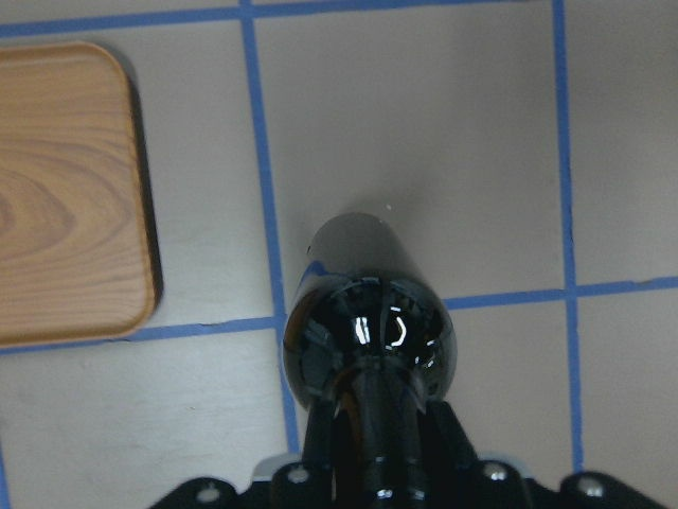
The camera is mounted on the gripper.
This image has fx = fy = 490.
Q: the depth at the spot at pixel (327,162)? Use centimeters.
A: The camera is 38.9 cm from the spot at pixel (327,162).
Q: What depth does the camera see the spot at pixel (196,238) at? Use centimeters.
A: Somewhere near 39.0 cm.
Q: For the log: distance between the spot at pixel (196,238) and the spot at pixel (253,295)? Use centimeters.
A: Estimated: 6.4 cm.
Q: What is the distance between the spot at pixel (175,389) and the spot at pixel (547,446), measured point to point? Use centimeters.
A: That's roughly 31.7 cm.
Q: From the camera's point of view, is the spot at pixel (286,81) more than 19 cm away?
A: Yes.
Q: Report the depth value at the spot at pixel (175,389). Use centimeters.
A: Close to 40.0 cm.
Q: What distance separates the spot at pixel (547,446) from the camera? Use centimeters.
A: About 41.9 cm.
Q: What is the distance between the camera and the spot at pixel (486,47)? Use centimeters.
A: Somewhere near 38.6 cm.
